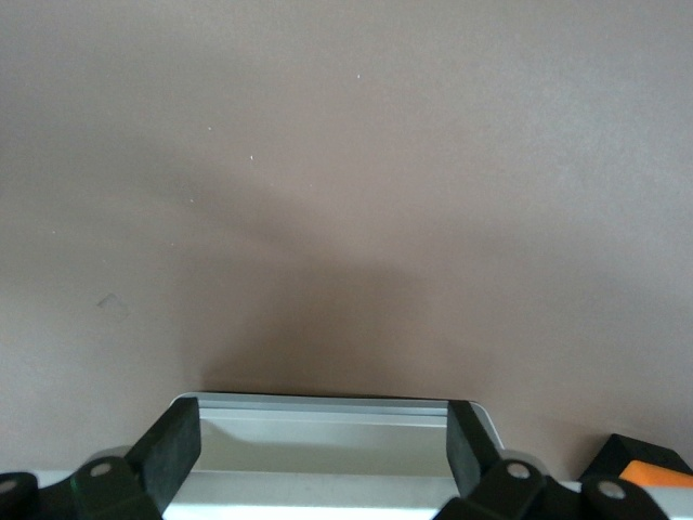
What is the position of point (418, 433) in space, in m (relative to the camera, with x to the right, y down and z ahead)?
(0.062, 0.152, 0.376)

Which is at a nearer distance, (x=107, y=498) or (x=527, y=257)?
(x=107, y=498)

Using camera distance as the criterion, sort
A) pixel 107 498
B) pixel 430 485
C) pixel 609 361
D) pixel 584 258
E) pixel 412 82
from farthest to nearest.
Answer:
pixel 609 361, pixel 584 258, pixel 430 485, pixel 412 82, pixel 107 498

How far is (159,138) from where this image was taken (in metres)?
0.306

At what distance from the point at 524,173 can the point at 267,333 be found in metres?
0.245

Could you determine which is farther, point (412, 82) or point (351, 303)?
point (351, 303)

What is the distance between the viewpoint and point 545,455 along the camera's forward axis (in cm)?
41.6

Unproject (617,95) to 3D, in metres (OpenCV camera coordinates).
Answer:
(0.185, -0.117, 0.287)

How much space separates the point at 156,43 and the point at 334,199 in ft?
0.526

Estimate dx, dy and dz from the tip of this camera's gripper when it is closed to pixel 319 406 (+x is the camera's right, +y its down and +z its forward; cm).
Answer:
(-1.7, 6.6, 21.4)

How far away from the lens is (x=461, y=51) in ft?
0.916

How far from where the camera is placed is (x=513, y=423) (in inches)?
15.79

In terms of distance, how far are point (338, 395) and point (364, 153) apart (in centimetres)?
22.3

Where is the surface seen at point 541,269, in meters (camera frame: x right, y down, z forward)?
(0.156, 0.004, 0.339)

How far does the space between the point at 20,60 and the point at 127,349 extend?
23.7 cm

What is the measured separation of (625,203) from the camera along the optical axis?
31.6 cm

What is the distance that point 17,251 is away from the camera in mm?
344

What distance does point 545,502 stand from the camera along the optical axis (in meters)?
0.097

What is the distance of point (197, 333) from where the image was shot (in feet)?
1.214

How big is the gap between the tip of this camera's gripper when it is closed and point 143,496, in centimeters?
8.3

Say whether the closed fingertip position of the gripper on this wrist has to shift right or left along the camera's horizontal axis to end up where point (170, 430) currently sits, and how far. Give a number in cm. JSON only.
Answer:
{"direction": "left", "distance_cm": 4.4}

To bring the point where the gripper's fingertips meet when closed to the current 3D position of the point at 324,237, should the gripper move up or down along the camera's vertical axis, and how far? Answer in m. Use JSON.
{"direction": "up", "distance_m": 0.083}

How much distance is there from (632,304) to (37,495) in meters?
0.400

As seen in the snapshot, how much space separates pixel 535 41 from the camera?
0.276 m

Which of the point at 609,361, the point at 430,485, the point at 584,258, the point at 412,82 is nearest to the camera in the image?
the point at 412,82

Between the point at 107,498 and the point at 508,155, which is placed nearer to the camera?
the point at 107,498

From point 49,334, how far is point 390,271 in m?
0.310
